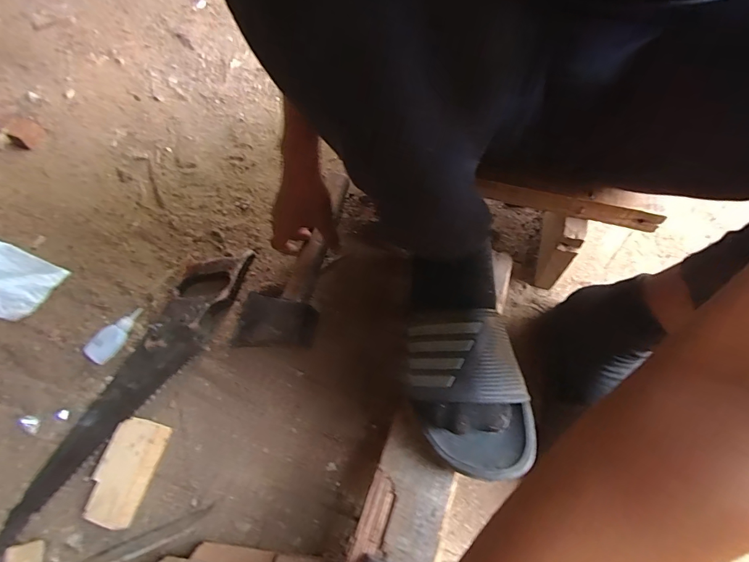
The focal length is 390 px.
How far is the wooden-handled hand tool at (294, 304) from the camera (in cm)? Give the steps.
Opposite edges: (328, 174), (272, 346)
Real size across the view ≈ 24.9 cm
Size in the image = √((328 - 272)² + (346 - 174)²) = 181 px
Depth = focal length · real size / size in the image = 390 · 24.9 / 181 = 53.7 cm
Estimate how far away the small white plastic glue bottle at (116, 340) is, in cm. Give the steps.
Opposite edges: (142, 308), (90, 360)
Real size across the view ≈ 9.8 cm
Size in the image = √((142 - 90)² + (360 - 308)²) = 74 px
Depth = focal length · real size / size in the image = 390 · 9.8 / 74 = 51.6 cm
